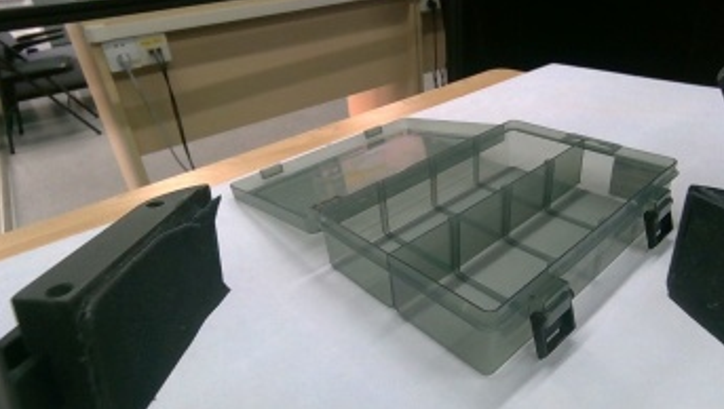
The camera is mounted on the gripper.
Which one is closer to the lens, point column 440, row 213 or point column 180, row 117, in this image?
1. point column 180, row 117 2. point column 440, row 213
2

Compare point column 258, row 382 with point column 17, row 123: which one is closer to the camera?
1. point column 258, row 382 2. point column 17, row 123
1

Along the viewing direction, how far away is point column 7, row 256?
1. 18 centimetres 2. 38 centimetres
2

